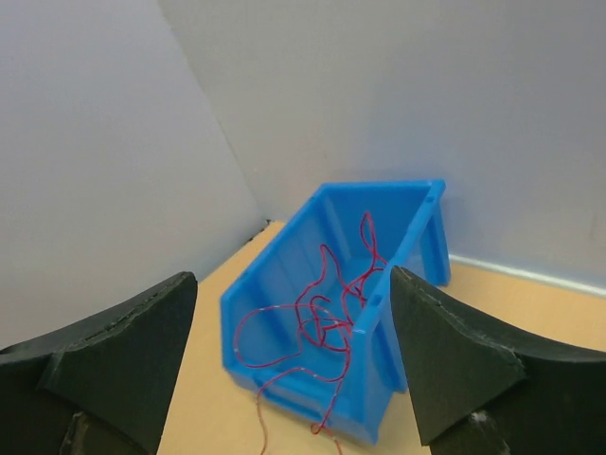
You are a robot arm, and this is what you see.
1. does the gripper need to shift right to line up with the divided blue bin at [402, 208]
yes
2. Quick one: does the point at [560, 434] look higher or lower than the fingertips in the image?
Lower.
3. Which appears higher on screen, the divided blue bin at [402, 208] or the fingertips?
The divided blue bin at [402, 208].
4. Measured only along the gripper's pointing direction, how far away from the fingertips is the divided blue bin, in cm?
Approx. 20.1 centimetres.
